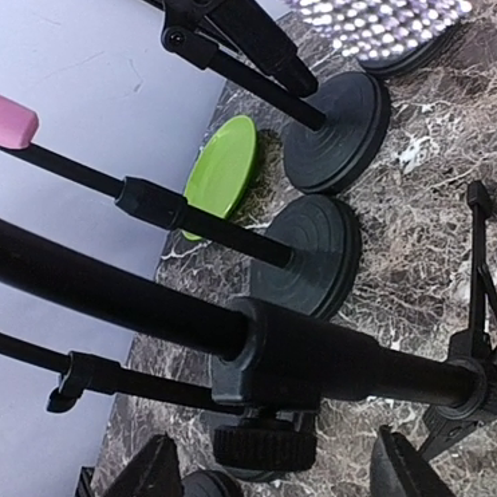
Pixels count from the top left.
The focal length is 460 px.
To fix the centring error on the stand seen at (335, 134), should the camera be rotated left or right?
Right.
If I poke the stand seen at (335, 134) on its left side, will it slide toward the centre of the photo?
No.
